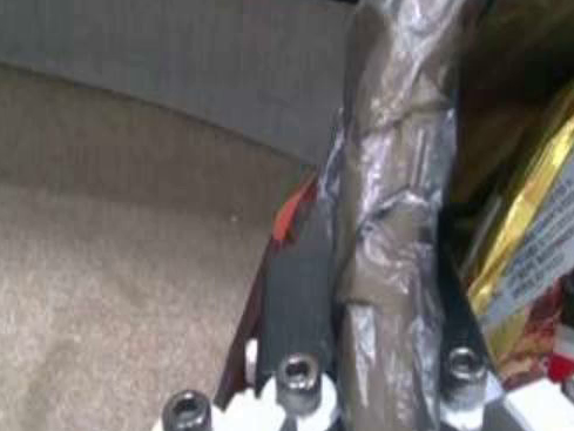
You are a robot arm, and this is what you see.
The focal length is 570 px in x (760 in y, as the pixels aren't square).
Pick the nearer of pixel 18,242 and pixel 169,127.
Answer: pixel 18,242
Give me the depth of pixel 180,7. Measure in inches.
Answer: It's roughly 20.9 inches from the lens.
Depth estimate for pixel 230,157, please. Measure in inches.
Answer: 23.8 inches, roughly.
Is pixel 279,78 out past 50 inches from the camera? (Y/N)
Answer: N
What distance is pixel 20,330 from the camera at, in inches?
Answer: It's roughly 18.3 inches from the lens.
How far away does pixel 96,222 sit from the point where this was shot, in inches?
Answer: Looks like 21.0 inches.
Give an estimate of the distance between pixel 230,157 and pixel 169,127. Measure in inches.
Answer: Close to 2.7 inches.
How long would a straight line from pixel 96,222 to pixel 180,7 be, in inches?
Answer: ~6.6 inches
